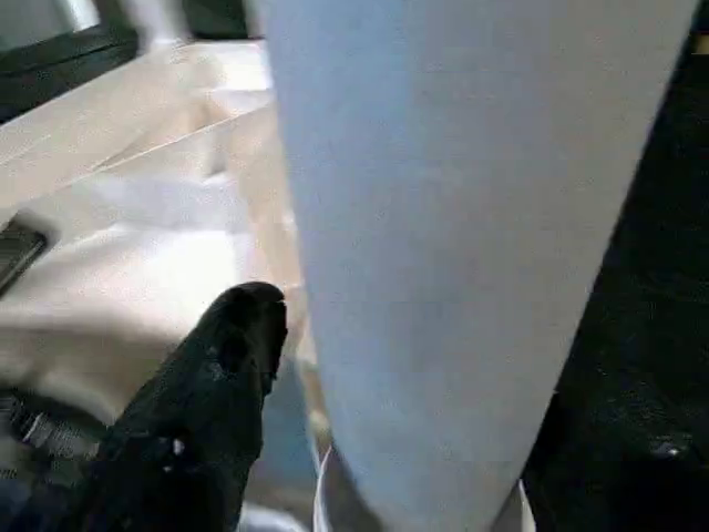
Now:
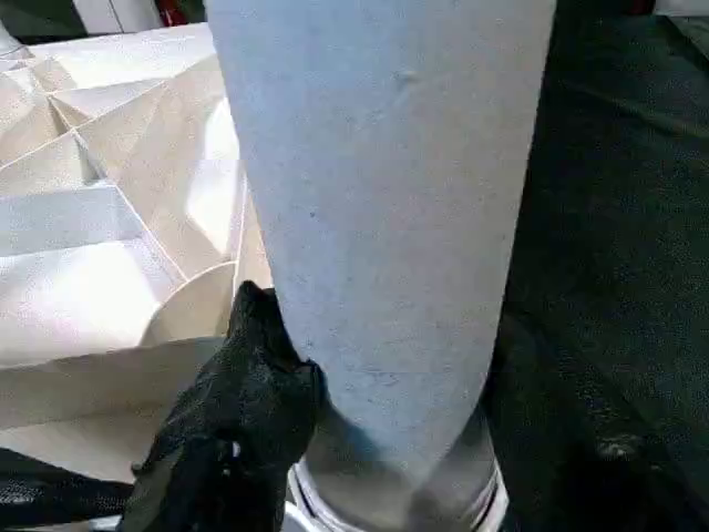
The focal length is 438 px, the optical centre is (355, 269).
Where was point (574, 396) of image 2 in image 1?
on the gripper
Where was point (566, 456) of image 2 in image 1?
on the gripper
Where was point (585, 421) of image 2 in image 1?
on the gripper
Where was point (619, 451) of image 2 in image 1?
on the gripper
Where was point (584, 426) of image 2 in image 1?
on the gripper
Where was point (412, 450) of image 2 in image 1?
out of view
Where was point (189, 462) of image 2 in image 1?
on the gripper
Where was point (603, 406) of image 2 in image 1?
on the gripper
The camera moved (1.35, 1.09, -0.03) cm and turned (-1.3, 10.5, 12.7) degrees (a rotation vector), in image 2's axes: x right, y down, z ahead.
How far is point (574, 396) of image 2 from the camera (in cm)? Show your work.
Match in image 1: it moves with the camera, so can't triangulate
Estimated depth ≈ 6.4 cm
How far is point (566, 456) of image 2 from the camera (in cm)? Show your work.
Match in image 1: it moves with the camera, so can't triangulate
Estimated depth ≈ 6.2 cm
